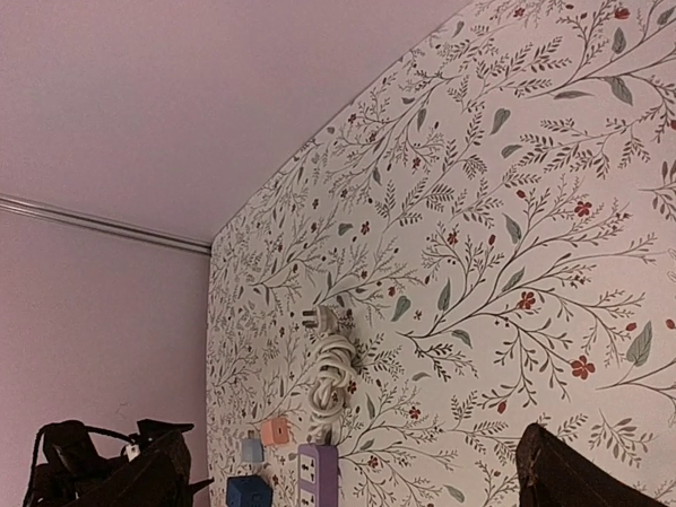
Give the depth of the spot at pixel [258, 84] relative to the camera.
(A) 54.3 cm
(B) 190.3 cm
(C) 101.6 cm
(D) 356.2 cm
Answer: A
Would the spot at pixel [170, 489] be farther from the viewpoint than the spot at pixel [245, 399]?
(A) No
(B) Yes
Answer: A
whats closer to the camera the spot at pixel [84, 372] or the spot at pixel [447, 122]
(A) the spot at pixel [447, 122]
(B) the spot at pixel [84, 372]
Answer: A
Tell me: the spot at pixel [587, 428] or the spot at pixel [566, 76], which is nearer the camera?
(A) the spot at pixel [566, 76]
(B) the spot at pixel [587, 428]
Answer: B
